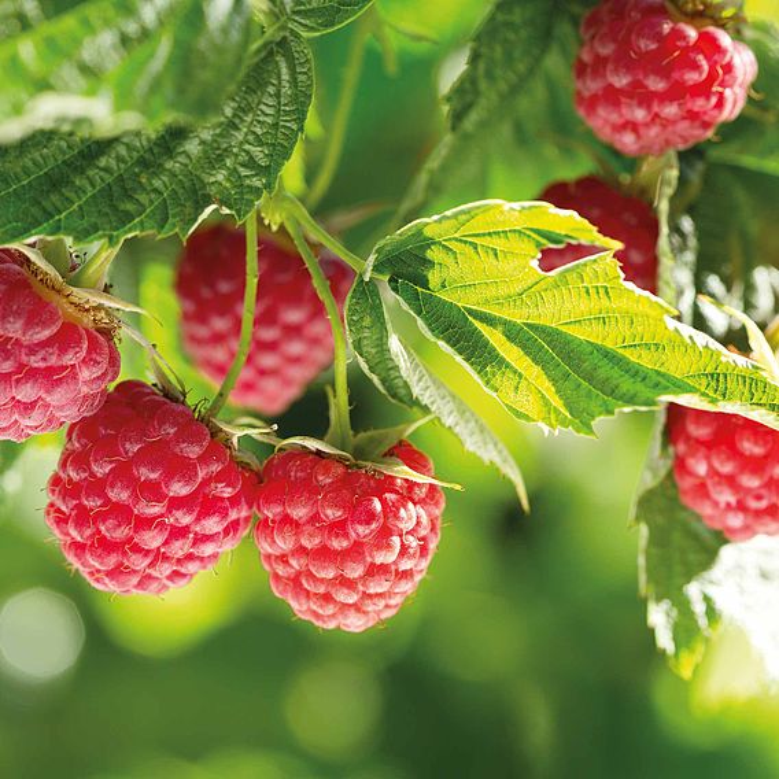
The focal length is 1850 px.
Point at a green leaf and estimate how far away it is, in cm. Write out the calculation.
Pixel: (675, 569)
Edge pixels: (656, 454), (689, 676)
Apparent size = sqrt((689 - 656)^2 + (676 - 454)^2) = 224 px
True size ≈ 2.6 cm
Distance = focal length * true size / apparent size = 1850 * 2.6 / 224 = 21.5 cm
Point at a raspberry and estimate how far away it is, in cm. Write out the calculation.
Pixel: (147, 494)
Edge pixels: (106, 401), (185, 582)
Apparent size = sqrt((185 - 106)^2 + (582 - 401)^2) = 197 px
True size ≈ 2.0 cm
Distance = focal length * true size / apparent size = 1850 * 2.0 / 197 = 18.8 cm
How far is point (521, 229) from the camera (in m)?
0.173
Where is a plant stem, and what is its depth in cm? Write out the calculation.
Pixel: (339, 338)
Edge pixels: (290, 214), (350, 450)
Apparent size = sqrt((350 - 290)^2 + (450 - 214)^2) = 244 px
True size ≈ 2.5 cm
Distance = focal length * true size / apparent size = 1850 * 2.5 / 244 = 19.0 cm
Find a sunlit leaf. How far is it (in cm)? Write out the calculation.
Pixel: (418, 380)
Edge pixels: (347, 303), (525, 506)
Apparent size = sqrt((525 - 347)^2 + (506 - 303)^2) = 270 px
True size ≈ 2.7 cm
Distance = focal length * true size / apparent size = 1850 * 2.7 / 270 = 18.5 cm
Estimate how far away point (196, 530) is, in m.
0.187
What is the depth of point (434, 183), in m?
0.208
